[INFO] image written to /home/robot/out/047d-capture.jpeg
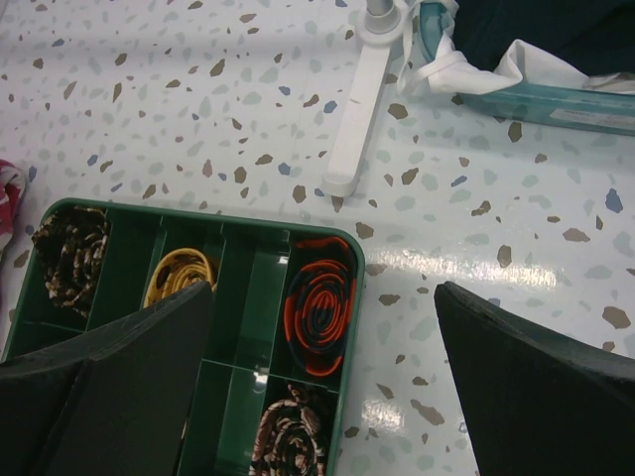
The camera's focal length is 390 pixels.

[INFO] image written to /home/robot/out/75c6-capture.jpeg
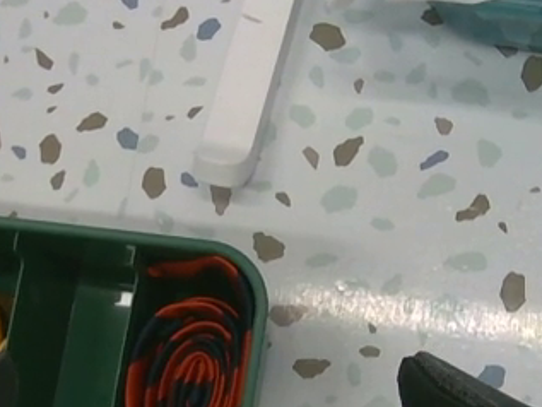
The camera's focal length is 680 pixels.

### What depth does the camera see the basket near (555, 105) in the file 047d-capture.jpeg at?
285 millimetres

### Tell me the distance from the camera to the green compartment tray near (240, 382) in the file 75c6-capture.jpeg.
293 millimetres

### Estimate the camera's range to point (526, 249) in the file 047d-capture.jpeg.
345 millimetres

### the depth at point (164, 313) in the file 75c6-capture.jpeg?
309 millimetres

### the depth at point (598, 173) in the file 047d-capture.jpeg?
343 millimetres

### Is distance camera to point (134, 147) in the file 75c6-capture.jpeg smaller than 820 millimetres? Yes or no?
yes

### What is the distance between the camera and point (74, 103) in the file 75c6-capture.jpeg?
415 millimetres

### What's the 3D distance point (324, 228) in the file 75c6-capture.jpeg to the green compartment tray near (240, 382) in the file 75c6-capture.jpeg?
112 millimetres

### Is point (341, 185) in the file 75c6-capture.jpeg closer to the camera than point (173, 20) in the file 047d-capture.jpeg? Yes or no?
yes

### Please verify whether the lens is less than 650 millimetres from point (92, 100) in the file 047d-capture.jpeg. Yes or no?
yes

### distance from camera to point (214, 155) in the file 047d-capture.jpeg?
433 millimetres

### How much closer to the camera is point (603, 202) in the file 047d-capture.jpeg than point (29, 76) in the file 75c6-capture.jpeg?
87 millimetres

